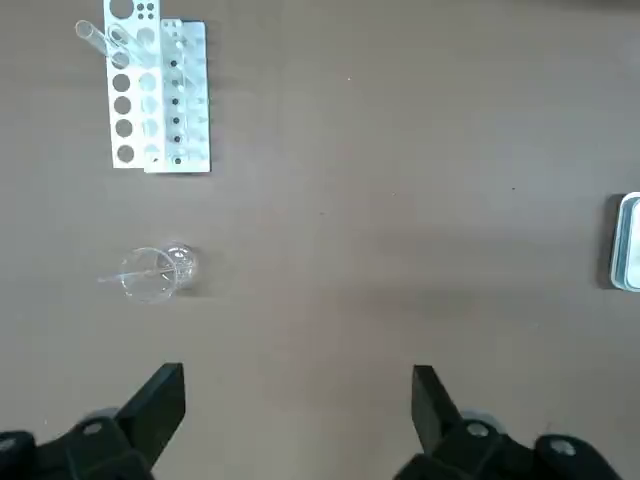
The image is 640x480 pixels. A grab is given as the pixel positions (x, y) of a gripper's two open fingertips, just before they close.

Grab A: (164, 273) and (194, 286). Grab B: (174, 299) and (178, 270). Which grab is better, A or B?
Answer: A

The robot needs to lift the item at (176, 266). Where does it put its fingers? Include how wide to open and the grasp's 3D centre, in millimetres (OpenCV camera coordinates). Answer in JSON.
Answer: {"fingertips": [[161, 306], [187, 259]], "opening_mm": 88, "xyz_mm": [-234, 59, 613]}

